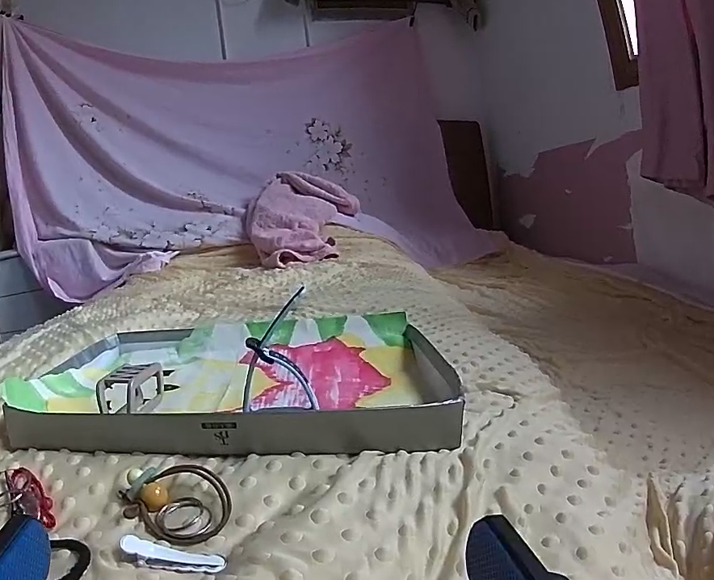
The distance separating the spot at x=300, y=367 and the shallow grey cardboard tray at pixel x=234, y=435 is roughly 7 inches.
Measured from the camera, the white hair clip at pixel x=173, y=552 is 8 inches away.
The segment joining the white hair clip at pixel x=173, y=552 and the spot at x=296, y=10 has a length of 81 inches.
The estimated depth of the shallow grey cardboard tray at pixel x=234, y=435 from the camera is 12 inches.
